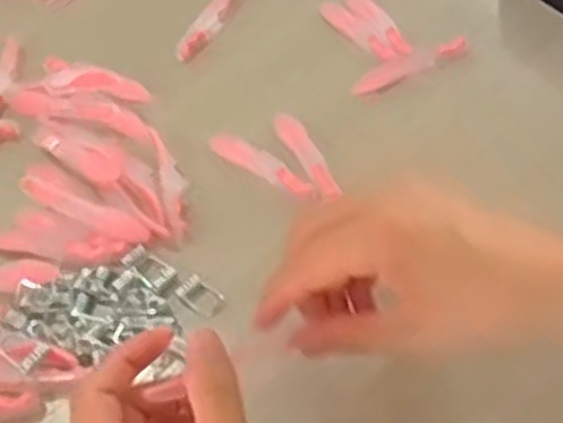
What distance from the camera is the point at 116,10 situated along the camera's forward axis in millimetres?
601

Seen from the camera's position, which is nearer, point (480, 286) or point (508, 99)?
point (480, 286)

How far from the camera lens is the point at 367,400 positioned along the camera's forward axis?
1.233 ft

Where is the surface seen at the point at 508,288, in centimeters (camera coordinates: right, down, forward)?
(8.4, 2.9, 30.6)

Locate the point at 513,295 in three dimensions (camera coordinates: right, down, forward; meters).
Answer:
(0.087, 0.031, 0.307)

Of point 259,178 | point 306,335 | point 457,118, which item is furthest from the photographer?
point 457,118

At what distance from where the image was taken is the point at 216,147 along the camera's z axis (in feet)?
1.602

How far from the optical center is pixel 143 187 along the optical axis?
18.40 inches

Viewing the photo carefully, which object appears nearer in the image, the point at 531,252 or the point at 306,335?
the point at 531,252

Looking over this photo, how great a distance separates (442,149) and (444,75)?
5.0 cm

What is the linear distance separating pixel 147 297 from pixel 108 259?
3.5 cm

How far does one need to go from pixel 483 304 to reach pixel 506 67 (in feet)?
0.748

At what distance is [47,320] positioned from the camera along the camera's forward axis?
427mm

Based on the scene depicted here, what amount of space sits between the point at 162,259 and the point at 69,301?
4.9 cm

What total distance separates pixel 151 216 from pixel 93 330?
6.8 centimetres

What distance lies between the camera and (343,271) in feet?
1.046

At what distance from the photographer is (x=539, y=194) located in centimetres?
51.1

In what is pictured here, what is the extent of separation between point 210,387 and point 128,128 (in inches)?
9.07

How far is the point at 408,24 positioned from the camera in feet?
1.708

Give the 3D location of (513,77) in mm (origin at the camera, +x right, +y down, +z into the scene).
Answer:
(140, -81, 491)

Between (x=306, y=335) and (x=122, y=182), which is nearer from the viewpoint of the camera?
(x=306, y=335)

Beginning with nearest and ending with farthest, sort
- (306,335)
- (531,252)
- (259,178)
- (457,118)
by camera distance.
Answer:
1. (531,252)
2. (306,335)
3. (259,178)
4. (457,118)

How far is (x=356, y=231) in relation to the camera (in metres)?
0.314
